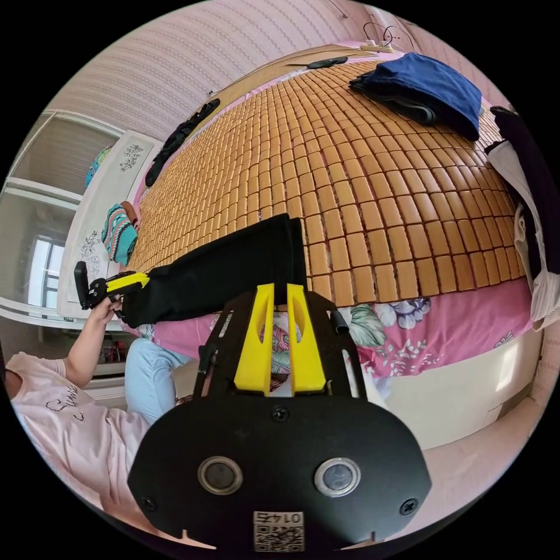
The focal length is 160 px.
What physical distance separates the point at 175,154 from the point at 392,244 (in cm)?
101.0

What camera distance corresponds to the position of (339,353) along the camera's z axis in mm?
68

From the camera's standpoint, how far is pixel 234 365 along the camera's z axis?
64mm

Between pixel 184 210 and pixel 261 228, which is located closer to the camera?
pixel 261 228

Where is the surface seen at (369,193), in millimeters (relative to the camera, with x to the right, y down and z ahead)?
(97, -101, 148)

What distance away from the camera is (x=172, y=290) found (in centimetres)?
29.5

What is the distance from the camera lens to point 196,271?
25.8 centimetres

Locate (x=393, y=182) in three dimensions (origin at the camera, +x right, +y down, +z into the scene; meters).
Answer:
(0.125, -0.115, 0.135)

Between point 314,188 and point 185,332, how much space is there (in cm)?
33.1

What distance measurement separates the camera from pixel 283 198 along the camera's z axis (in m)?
0.203

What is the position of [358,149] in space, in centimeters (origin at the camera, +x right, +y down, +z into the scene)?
(10.2, -18.0, 15.6)

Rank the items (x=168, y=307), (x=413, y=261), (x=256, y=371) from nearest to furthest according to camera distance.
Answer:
(x=256, y=371)
(x=413, y=261)
(x=168, y=307)

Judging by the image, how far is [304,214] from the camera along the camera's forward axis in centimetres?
18.7

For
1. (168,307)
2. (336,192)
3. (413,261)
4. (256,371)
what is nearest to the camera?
(256,371)

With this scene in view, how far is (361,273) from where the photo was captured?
0.148 m

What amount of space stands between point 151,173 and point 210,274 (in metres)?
1.012

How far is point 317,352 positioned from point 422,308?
126 millimetres

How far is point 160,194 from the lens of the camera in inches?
20.44

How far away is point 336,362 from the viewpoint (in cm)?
6.5

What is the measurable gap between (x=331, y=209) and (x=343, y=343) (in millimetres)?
151

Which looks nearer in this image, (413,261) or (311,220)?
(413,261)

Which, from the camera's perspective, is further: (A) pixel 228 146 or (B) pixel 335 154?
(A) pixel 228 146

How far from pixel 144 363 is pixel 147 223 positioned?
1.855 ft
